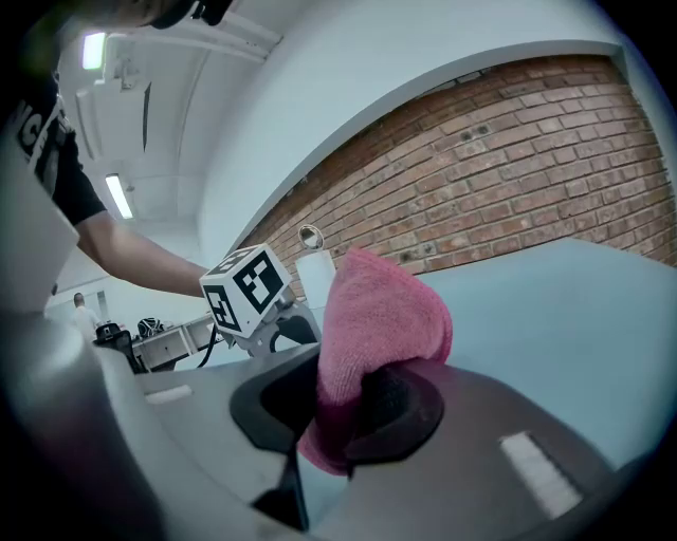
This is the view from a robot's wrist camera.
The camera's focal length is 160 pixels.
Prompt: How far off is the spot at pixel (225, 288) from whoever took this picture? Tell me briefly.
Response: Estimated at 0.124 m.

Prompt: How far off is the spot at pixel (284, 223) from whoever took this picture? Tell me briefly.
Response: Estimated at 1.051 m.

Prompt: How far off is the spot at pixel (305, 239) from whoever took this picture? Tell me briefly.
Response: Estimated at 0.721 m.

